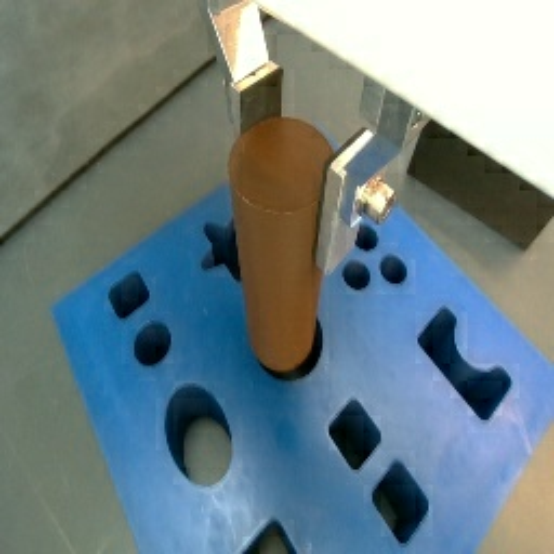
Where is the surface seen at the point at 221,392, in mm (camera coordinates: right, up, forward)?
(-28, -48, 193)

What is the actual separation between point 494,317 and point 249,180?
0.598ft

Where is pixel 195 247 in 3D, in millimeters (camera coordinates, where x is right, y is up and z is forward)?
(-52, 17, 236)

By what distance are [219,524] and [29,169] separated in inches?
11.39

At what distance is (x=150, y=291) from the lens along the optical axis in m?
0.220

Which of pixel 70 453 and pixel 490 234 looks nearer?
pixel 70 453

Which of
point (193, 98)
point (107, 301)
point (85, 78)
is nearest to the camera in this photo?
point (107, 301)

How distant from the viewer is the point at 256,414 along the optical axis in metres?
0.188

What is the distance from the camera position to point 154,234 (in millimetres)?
240

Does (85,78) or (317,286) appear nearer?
(317,286)

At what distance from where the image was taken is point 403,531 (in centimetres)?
18.7

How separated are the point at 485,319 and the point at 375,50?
0.191 m

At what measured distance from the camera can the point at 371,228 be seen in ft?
0.810

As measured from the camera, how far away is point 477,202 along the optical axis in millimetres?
311

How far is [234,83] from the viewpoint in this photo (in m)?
0.135

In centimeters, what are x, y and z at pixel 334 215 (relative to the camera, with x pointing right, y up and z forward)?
(2.2, 1.7, 12.0)

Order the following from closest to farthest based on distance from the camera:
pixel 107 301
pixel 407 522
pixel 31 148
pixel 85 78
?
pixel 407 522 → pixel 107 301 → pixel 31 148 → pixel 85 78

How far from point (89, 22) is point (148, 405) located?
29.9 cm

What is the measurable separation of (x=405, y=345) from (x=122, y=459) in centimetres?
16.9

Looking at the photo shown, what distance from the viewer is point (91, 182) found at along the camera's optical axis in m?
0.329

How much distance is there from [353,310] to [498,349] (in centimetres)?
9.0

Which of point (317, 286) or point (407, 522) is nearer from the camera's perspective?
point (317, 286)

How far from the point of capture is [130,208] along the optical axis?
1.036 ft
